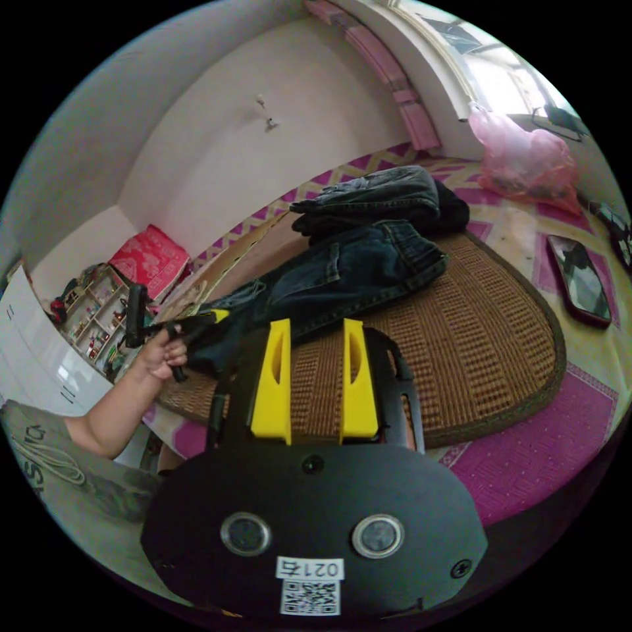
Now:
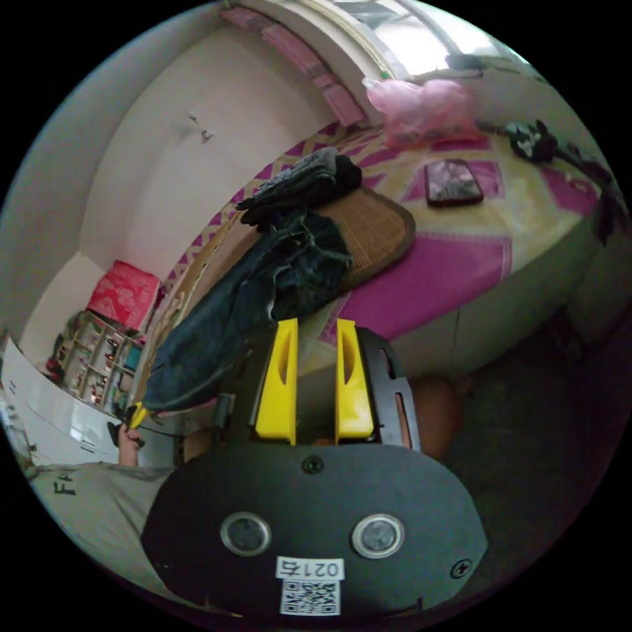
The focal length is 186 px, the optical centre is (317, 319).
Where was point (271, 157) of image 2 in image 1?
[333, 163]
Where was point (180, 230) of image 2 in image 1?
[222, 213]
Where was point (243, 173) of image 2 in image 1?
[300, 174]
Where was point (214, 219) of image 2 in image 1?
[259, 212]
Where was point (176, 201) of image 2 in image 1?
[225, 183]
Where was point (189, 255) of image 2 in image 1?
[225, 241]
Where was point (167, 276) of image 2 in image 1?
[198, 255]
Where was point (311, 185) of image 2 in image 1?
[402, 209]
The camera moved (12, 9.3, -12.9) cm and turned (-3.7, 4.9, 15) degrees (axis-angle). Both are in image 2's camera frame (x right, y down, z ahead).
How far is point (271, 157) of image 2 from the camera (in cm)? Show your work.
In image 1: (333, 163)
Lens distortion: too large to triangulate
Depth by eye ≈ 178.4 cm
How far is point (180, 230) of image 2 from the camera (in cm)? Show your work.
In image 1: (222, 213)
Lens distortion: too large to triangulate
Depth by eye ≈ 227.2 cm
